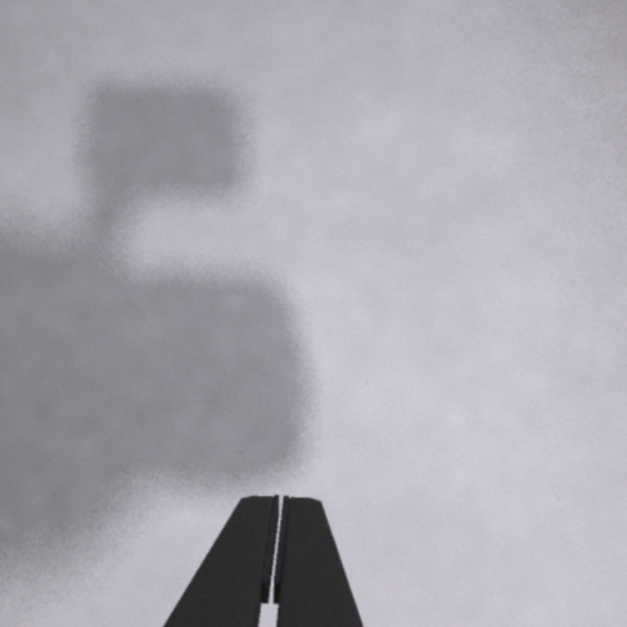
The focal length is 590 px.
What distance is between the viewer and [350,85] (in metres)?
0.302

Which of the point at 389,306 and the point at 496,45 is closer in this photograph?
the point at 389,306

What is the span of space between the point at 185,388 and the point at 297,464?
0.055 m

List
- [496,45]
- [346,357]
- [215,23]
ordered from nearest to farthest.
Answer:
[346,357] → [496,45] → [215,23]

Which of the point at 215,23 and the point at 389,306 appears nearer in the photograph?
the point at 389,306

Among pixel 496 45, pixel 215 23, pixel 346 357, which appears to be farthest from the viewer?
pixel 215 23

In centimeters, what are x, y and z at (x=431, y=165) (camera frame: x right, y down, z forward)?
(5.4, -6.8, 27.2)

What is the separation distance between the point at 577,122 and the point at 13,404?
277 mm

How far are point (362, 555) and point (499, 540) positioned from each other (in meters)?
0.045

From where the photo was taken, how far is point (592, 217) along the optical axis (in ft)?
0.821

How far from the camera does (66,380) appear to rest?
239 millimetres

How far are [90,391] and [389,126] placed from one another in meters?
0.183

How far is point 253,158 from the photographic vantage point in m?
0.285

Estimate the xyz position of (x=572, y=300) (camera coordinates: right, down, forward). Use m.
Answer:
(0.102, -0.005, 0.233)

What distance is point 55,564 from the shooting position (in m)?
0.206

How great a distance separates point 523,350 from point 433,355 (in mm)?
34

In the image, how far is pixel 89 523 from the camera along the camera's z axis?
0.211 m

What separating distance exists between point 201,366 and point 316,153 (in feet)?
0.389

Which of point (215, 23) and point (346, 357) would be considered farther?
point (215, 23)

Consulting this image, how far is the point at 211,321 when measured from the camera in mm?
245

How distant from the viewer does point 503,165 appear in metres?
0.268

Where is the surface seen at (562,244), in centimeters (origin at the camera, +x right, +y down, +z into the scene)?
(10.3, -2.8, 24.6)

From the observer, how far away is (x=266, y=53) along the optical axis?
320 millimetres
